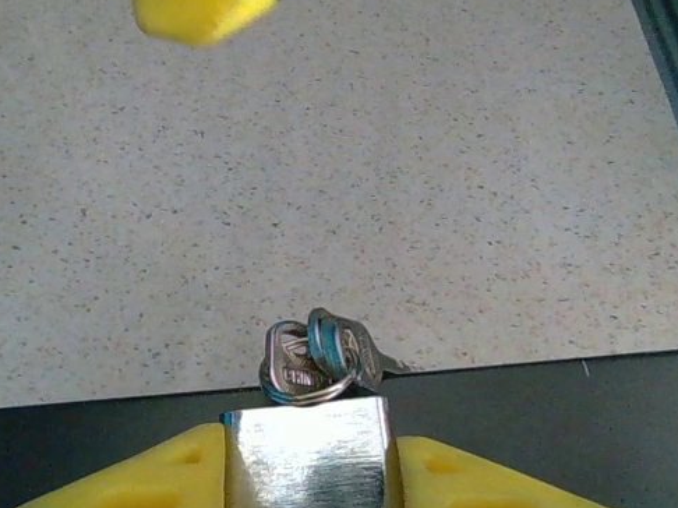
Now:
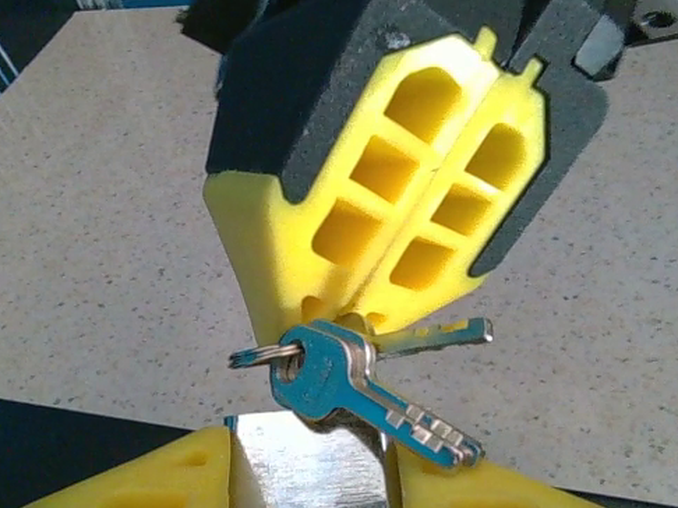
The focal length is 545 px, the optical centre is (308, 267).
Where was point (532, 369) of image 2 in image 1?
[461, 308]
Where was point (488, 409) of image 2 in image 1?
[423, 347]
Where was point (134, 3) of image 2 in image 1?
out of view
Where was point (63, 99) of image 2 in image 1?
out of view
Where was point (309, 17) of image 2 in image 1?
moved
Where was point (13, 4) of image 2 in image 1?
out of view
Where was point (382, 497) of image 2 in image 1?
moved
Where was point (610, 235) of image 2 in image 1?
[529, 184]
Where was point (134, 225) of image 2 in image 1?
[48, 161]
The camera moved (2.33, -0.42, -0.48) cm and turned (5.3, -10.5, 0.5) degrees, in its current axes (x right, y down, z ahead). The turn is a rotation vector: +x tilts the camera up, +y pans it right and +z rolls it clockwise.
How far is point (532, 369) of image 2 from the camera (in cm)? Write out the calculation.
In image 1: (461, 308)
Lens distortion: small
With the camera's turn undone = (461, 308) rotated by (-5.3, 10.5, -0.5) degrees = (579, 362)
Shift in x = 579 - 532 = 47 px
Pixels from centre = 579 - 308 = 271 px
Depth = (focal length · move right - pixels from centre · move ahead) / shift = (545 · 2.33 - 271 · (-0.48)) / 47 = (1269.85 - (-130.08)) / 47 = 1399.93 / 47 = 29.8 cm
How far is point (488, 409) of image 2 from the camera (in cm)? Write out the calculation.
In image 1: (423, 347)
Lens distortion: small
With the camera's turn undone = (423, 347) rotated by (-5.3, 10.5, -0.5) degrees = (537, 404)
Shift in x = 537 - 488 = 49 px
Pixels from centre = 537 - 308 = 229 px
Depth = (focal length · move right - pixels from centre · move ahead) / shift = (545 · 2.33 - 229 · (-0.48)) / 49 = (1269.85 - (-109.92)) / 49 = 1379.77 / 49 = 28.2 cm
